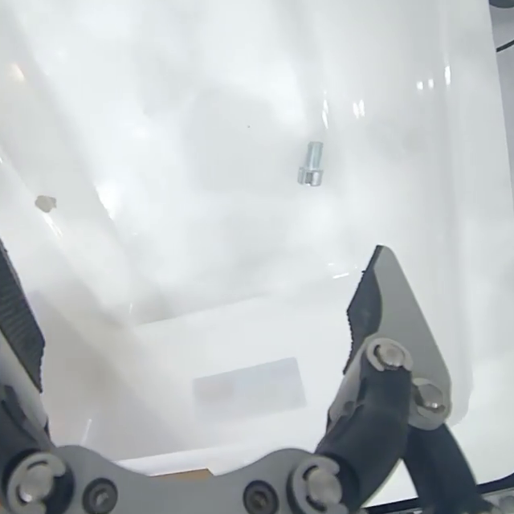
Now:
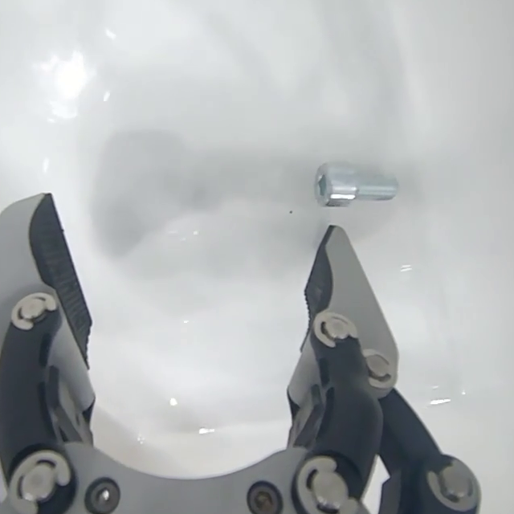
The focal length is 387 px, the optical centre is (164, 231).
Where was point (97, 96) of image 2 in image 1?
[148, 20]
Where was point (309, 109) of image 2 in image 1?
[279, 49]
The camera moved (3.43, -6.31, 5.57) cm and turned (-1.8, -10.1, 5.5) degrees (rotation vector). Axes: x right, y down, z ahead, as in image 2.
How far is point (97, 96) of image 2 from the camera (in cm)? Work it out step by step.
Same point in image 1: (148, 20)
Lens distortion: small
With the camera's turn undone = (148, 20) rotated by (1.8, 10.1, -5.5) degrees = (195, 2)
Shift in x = 195 - 97 = 98 px
Pixels from centre = 195 - 164 = 31 px
Depth = (focal length × move right - pixels from centre × move ahead) / shift = (387 × 3.43 - 31 × 5.57) / 98 = (1327.41 - 172.67) / 98 = 1154.74 / 98 = 11.8 cm
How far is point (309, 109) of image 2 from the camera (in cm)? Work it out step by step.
Same point in image 1: (279, 49)
Lens distortion: small
With the camera's turn undone = (279, 49) rotated by (1.8, 10.1, -5.5) degrees = (340, 6)
Shift in y = 6 - 109 = -103 px
Pixels from centre = 6 - 231 = -225 px
Depth = (focal length × move down - pixels from centre × move ahead) / shift = (387 × (-6.31) - (-225) × 5.57) / (-103) = (-2441.97 - (-1253.25)) / (-103) = -1188.72 / (-103) = 11.5 cm
